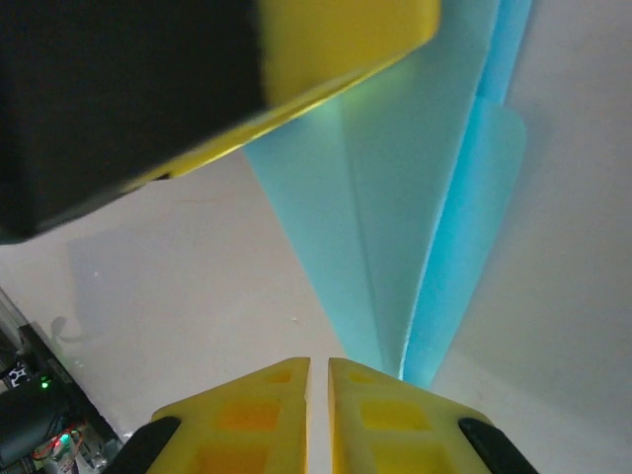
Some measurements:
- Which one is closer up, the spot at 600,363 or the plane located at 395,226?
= spot at 600,363
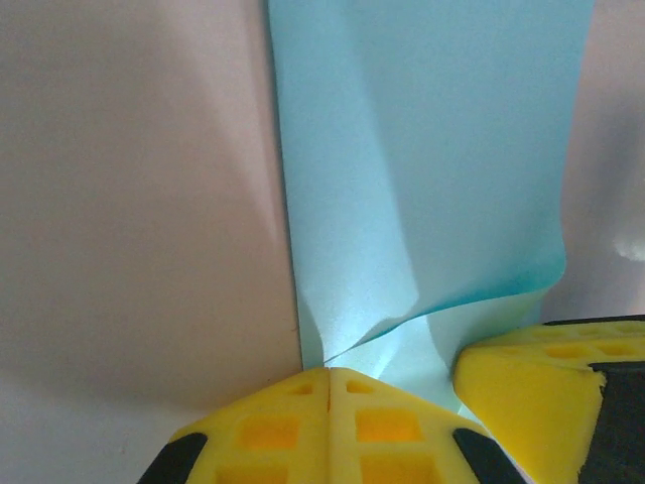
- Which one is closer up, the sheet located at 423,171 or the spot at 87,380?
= spot at 87,380
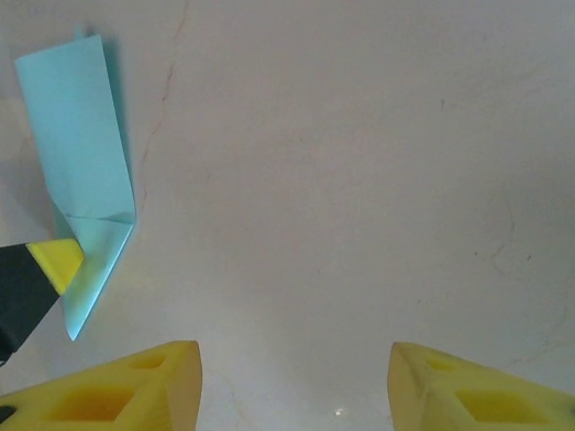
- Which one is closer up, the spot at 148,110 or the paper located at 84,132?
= spot at 148,110
